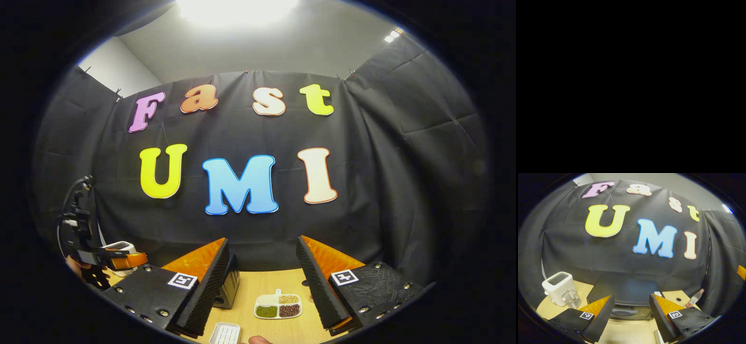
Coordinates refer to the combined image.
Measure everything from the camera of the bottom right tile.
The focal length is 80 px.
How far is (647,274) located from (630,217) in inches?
20.62

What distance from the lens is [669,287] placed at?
68.9 cm

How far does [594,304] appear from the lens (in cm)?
9.3

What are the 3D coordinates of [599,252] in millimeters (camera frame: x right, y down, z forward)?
(-246, -49, 562)

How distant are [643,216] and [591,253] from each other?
50.3 cm

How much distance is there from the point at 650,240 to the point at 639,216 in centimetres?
21.9

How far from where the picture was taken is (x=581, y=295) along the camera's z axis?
0.400 meters

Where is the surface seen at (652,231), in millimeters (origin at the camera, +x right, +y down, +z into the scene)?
(145, -223, 525)

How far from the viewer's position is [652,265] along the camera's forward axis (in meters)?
0.607

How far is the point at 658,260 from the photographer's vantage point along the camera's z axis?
595 mm

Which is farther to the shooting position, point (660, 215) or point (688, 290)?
point (688, 290)

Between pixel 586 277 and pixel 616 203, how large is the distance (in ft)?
2.467

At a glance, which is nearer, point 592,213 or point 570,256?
point 592,213

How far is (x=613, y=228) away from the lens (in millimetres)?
510

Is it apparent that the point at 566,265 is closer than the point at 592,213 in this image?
No

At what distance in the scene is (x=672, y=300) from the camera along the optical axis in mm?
470

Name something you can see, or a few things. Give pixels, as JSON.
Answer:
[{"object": "dark handle", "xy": [622, 312]}, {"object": "clear measuring cup", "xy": [572, 298]}, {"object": "plastic bottle", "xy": [694, 298]}, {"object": "black electric oven", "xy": [625, 291]}, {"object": "wooden table", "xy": [622, 332]}, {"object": "white toaster", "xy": [559, 287]}]

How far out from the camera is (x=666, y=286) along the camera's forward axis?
68.2 cm
